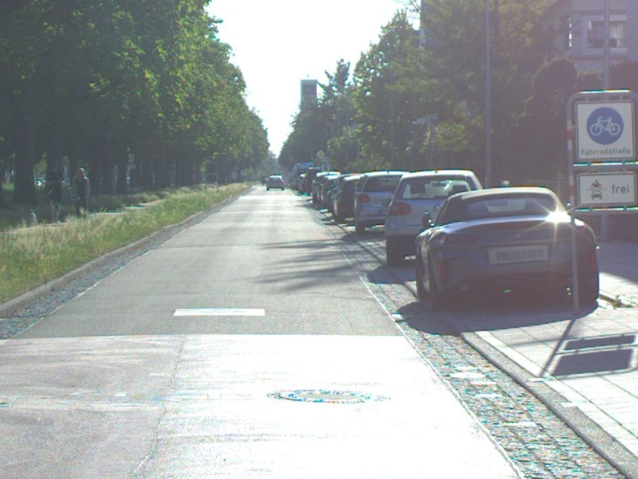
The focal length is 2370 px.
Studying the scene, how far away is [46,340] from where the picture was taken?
22721mm

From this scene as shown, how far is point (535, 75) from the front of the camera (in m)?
71.1

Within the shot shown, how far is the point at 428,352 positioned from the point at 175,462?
848 cm

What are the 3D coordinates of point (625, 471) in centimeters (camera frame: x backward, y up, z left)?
(-1257, -122, -162)

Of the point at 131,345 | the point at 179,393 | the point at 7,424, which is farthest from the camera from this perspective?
the point at 131,345

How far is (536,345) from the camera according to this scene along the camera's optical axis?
69.2 ft

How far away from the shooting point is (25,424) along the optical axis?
1425 cm

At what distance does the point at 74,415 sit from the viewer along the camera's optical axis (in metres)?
14.7

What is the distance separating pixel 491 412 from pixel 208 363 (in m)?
4.50

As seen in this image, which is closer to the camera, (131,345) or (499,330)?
(131,345)

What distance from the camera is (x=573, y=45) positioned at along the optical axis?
72.8 m

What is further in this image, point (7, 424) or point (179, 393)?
point (179, 393)

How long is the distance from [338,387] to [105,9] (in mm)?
37915

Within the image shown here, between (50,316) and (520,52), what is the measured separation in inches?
1819

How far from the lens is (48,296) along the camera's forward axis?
96.5 feet

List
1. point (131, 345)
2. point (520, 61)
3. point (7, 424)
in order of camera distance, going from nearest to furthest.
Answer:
point (7, 424) < point (131, 345) < point (520, 61)

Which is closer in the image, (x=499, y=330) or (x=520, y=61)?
(x=499, y=330)

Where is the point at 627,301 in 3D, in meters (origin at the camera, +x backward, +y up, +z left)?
(-26.64, -0.68, -3.47)

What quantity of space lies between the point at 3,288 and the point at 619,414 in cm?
1639

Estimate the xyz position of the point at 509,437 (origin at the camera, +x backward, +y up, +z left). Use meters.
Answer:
(-13.89, -1.15, -1.11)

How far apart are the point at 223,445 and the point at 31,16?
5021cm

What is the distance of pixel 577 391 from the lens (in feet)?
54.3

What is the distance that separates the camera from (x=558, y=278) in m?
25.8
